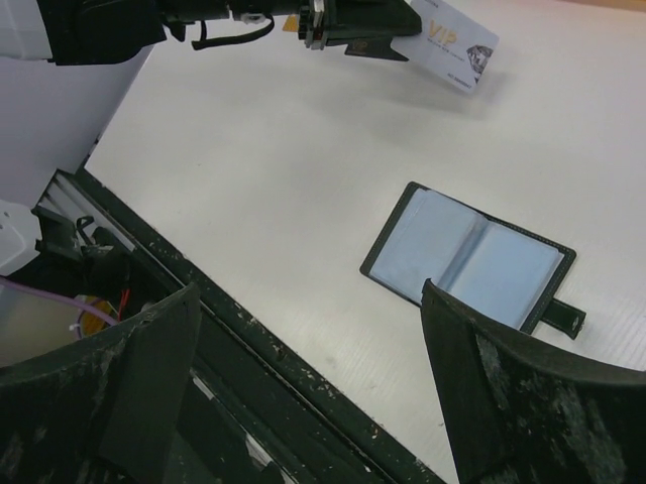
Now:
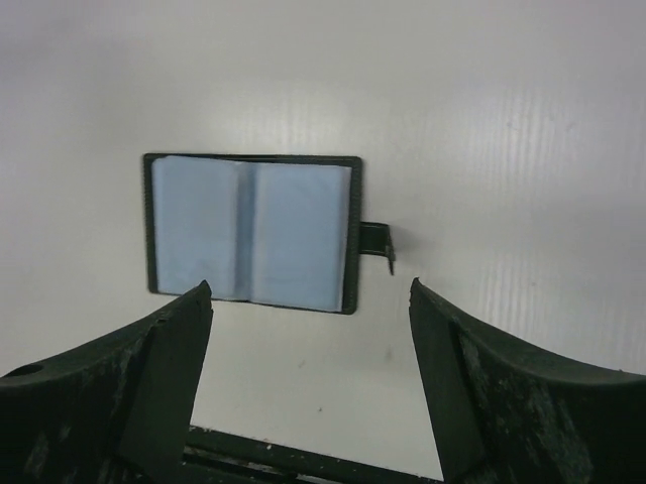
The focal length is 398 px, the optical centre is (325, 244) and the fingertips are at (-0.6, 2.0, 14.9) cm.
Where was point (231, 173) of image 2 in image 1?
[471, 219]
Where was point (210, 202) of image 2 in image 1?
[444, 231]
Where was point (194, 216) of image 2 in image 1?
[427, 235]
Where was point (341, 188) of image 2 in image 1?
[551, 266]
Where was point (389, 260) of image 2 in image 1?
[570, 339]
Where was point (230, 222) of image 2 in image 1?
[452, 251]
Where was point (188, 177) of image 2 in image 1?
[437, 209]
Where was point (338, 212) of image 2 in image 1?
[540, 282]
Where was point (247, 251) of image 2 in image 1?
[453, 276]
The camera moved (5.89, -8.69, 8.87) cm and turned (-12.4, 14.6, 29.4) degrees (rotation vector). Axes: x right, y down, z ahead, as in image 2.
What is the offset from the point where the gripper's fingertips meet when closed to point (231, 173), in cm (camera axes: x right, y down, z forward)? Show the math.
In image 1: (471, 219)
Lens distortion: small
With the camera's turn undone = (471, 219) rotated by (12.4, -14.6, -29.4) degrees = (320, 92)
Disparity in x = 320 - 231 = 89 px
Pixels from centre = 320 - 325 = -5 px
Depth = (focal length * move right - pixels from centre * move ahead) / disparity = (398 * 5.89 - (-5) * 8.87) / 89 = (2344.22 - (-44.35)) / 89 = 2388.57 / 89 = 26.8 cm
Right of the camera = (x - centre x) * depth / focal length = (231 - 325) * 26.8 / 398 = -6.3 cm
Down from the camera = (y - centre y) * depth / focal length = (173 - 244) * 26.8 / 398 = -4.8 cm
From the fingertips = (right, down, depth) - fingertips = (-6.3, -4.8, 26.8) - (-0.6, 2.0, 14.9) = (-5.7, -6.8, 11.9) cm
Between the fingers? no
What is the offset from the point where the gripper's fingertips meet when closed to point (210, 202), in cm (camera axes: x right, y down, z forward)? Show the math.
In image 1: (444, 231)
Lens distortion: small
With the camera's turn undone = (444, 231) rotated by (12.4, -14.6, -29.4) degrees = (302, 116)
Disparity in x = 302 - 210 = 92 px
Pixels from centre = 302 - 325 = -23 px
Depth = (focal length * move right - pixels from centre * move ahead) / disparity = (398 * 5.89 - (-23) * 8.87) / 92 = (2344.22 - (-204.01)) / 92 = 2548.23 / 92 = 27.7 cm
Right of the camera = (x - centre x) * depth / focal length = (210 - 325) * 27.7 / 398 = -8.0 cm
Down from the camera = (y - centre y) * depth / focal length = (202 - 244) * 27.7 / 398 = -2.9 cm
From the fingertips = (right, down, depth) - fingertips = (-8.0, -2.9, 27.7) - (-0.6, 2.0, 14.9) = (-7.4, -4.9, 12.8) cm
Between the fingers? no
